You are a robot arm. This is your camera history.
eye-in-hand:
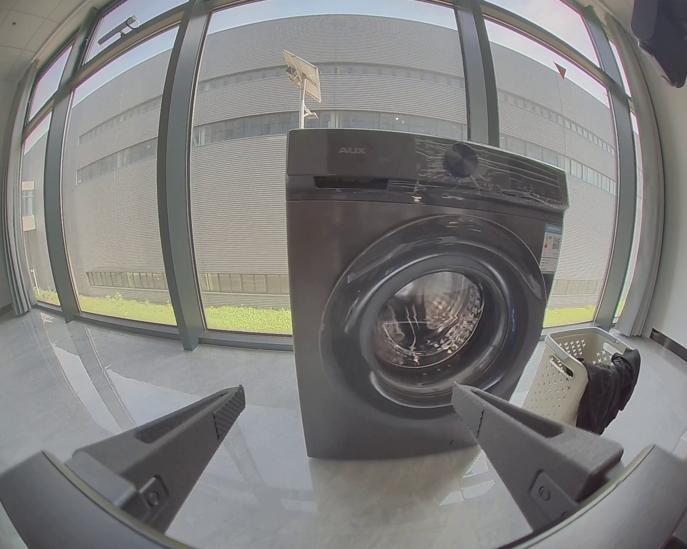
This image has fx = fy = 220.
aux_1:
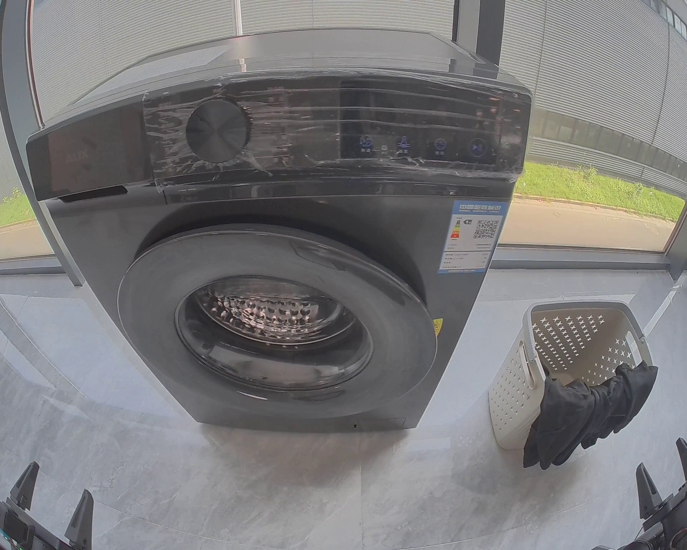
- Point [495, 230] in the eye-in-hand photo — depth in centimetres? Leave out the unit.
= 33.7
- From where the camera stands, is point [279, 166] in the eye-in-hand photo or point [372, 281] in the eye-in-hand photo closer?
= point [372, 281] in the eye-in-hand photo
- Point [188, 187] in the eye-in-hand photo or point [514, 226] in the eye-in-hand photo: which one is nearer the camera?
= point [514, 226] in the eye-in-hand photo
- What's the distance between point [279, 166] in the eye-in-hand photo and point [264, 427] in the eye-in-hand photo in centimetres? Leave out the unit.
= 108.6
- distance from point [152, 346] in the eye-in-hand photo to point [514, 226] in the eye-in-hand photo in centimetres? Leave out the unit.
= 169.4
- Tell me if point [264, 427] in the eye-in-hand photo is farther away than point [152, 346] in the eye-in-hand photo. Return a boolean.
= False
